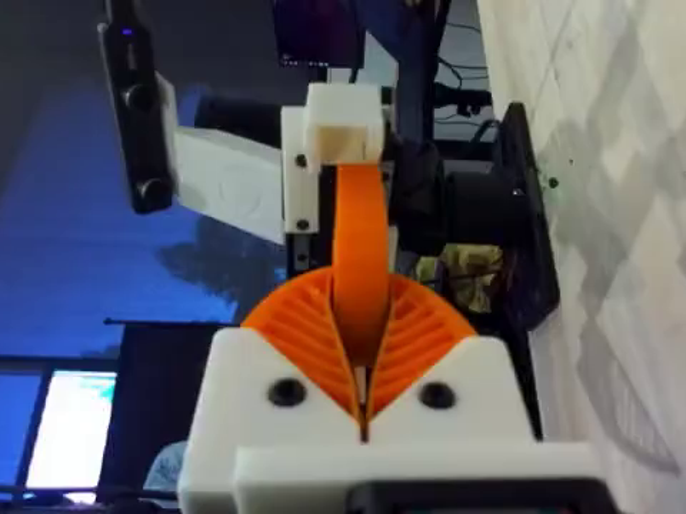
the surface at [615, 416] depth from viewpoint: 30.1 centimetres
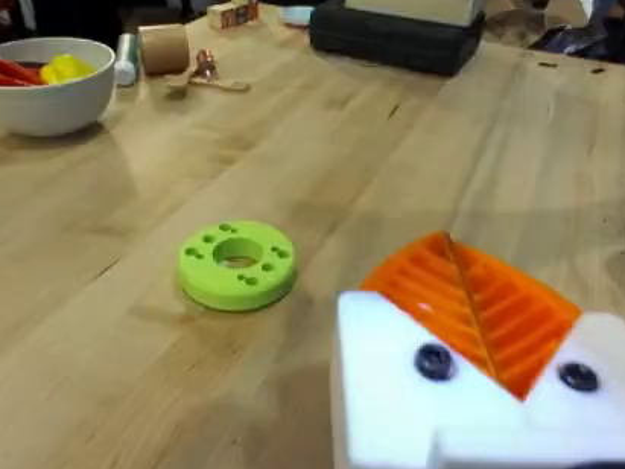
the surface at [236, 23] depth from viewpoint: 94.1 centimetres
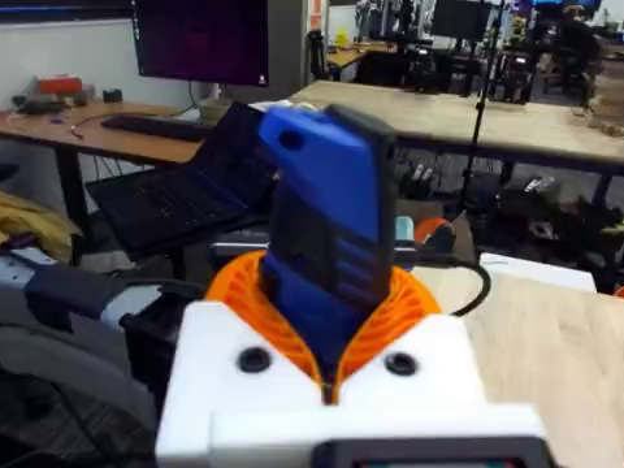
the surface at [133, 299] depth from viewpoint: 38.8 centimetres
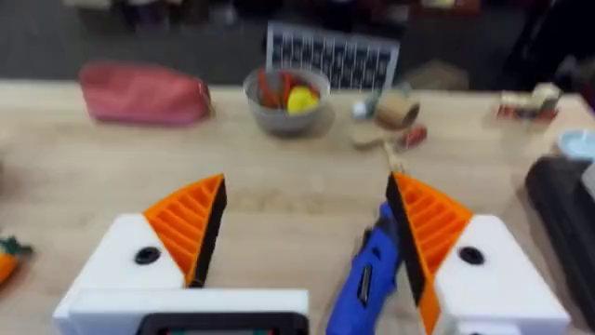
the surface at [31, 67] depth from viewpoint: 262.4 centimetres
